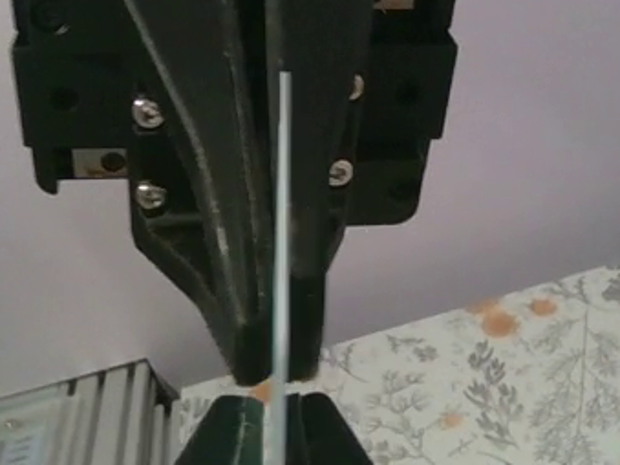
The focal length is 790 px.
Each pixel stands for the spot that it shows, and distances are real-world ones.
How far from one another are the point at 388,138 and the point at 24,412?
0.644 metres

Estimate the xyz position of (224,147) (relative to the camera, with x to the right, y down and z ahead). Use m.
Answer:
(-0.014, -0.014, 0.128)

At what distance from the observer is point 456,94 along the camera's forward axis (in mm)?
640

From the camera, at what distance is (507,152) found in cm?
67.3

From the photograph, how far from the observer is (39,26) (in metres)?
0.156

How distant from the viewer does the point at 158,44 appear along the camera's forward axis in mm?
137

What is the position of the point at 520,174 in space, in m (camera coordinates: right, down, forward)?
(0.180, -0.051, 0.686)

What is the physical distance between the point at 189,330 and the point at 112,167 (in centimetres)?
56.8

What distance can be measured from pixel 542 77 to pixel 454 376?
0.249m

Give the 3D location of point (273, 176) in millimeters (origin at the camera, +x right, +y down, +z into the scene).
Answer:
(-6, -9, 128)

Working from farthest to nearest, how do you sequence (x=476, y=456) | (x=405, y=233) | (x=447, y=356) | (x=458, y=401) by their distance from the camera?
(x=405, y=233)
(x=447, y=356)
(x=458, y=401)
(x=476, y=456)

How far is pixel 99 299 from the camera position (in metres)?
0.714

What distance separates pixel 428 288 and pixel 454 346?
8.9cm

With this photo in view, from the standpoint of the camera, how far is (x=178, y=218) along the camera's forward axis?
167mm

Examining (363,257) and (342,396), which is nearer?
(342,396)

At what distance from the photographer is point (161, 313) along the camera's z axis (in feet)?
2.393

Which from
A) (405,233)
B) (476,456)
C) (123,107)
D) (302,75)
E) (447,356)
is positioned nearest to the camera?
(302,75)

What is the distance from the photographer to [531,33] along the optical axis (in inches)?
24.36

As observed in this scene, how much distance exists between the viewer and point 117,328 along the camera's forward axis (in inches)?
28.91

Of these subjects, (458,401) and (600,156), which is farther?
(600,156)

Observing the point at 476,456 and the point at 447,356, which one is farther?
the point at 447,356

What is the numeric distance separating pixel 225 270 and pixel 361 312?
24.89 inches

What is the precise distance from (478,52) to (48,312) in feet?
1.450
